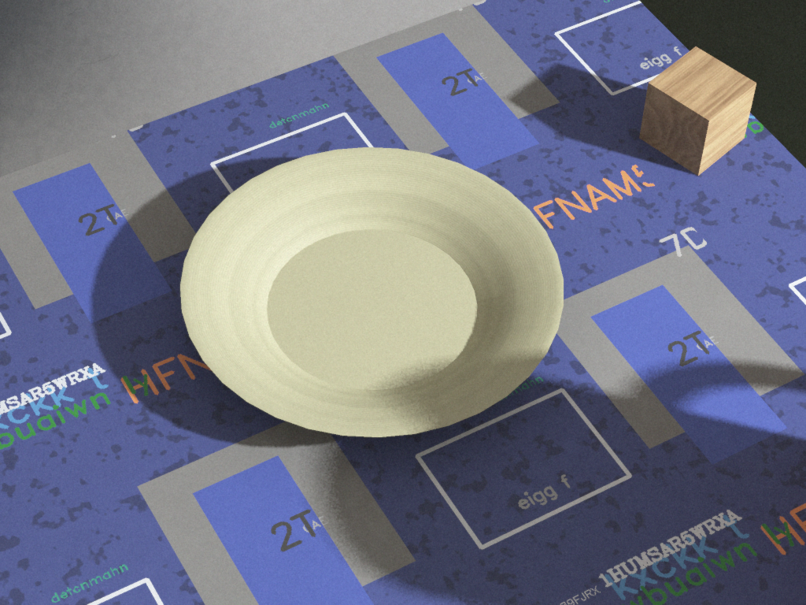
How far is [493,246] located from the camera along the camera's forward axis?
69.6 cm

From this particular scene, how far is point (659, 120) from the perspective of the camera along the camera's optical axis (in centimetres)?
73.6

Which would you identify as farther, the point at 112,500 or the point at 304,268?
the point at 304,268

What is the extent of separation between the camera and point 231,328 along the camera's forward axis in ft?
2.184

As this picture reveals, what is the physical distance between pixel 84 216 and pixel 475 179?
0.154 m

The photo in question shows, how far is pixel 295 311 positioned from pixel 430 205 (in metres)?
0.071

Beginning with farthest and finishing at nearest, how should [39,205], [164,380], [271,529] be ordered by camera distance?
[39,205], [164,380], [271,529]

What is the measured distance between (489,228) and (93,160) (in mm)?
165

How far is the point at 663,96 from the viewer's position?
72.6 cm

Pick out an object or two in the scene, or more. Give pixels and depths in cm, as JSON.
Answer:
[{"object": "cube", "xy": [696, 110], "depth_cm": 71.8}]

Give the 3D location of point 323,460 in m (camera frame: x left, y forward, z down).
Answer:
(0.028, 0.643, 0.056)

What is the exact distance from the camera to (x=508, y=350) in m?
0.660

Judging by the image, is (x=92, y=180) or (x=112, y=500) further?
(x=92, y=180)

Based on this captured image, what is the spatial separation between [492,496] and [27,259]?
20.6 centimetres

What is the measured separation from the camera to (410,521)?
24.67 inches

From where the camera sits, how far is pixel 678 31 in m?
1.307

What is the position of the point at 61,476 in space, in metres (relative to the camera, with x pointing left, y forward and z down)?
(0.119, 0.636, 0.061)

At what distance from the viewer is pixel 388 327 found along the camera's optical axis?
2.224 ft
